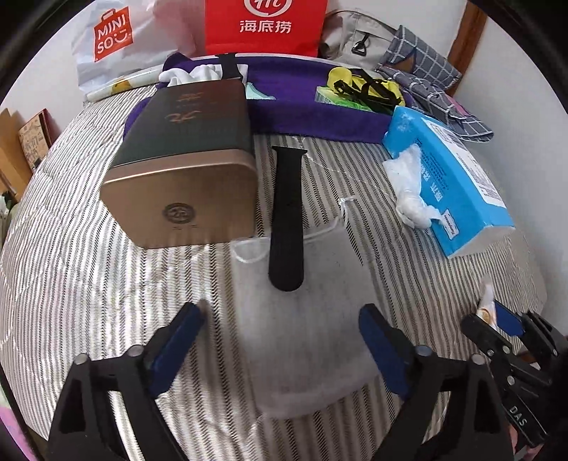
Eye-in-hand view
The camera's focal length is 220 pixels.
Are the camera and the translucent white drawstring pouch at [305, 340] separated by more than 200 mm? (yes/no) No
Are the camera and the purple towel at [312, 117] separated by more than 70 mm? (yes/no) Yes
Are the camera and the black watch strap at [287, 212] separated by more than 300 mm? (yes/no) No
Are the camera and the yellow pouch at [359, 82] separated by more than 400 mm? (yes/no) No
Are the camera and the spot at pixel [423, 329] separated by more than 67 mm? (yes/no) Yes
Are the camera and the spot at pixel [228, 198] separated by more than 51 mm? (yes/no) Yes
